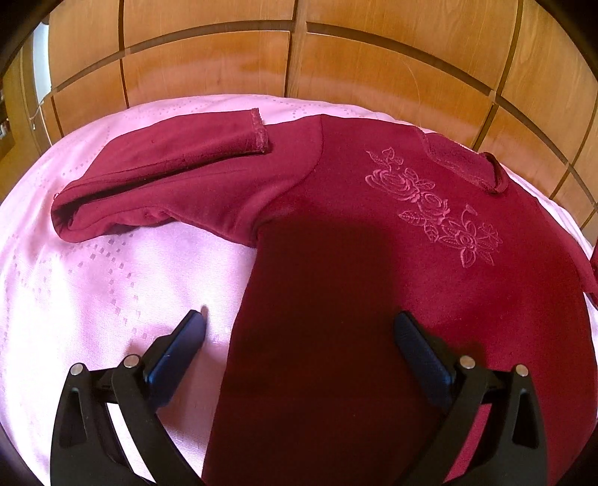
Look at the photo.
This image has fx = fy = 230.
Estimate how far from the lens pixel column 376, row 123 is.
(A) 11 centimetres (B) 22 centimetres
(B) 22 centimetres
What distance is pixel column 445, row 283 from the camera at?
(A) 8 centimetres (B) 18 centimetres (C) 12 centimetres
(C) 12 centimetres
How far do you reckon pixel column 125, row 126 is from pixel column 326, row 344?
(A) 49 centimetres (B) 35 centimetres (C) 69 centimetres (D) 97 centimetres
(B) 35 centimetres
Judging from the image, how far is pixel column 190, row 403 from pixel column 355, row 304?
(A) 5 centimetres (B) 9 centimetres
(B) 9 centimetres
